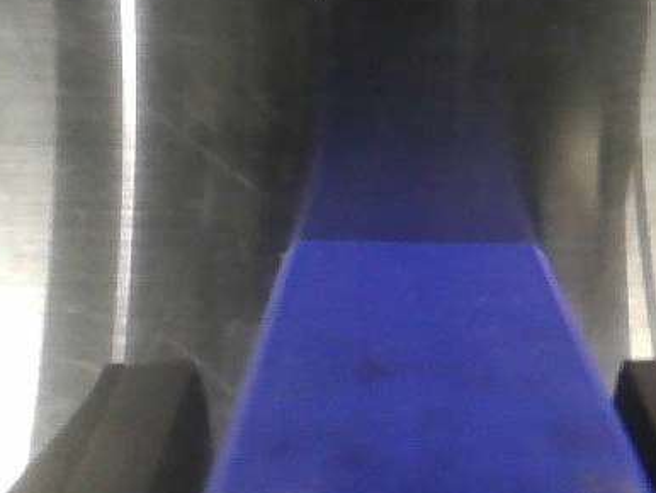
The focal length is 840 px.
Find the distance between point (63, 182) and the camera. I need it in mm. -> 143 millimeters.
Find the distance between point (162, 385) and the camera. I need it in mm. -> 106 millimeters.
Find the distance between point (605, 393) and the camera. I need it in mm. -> 100 millimeters.
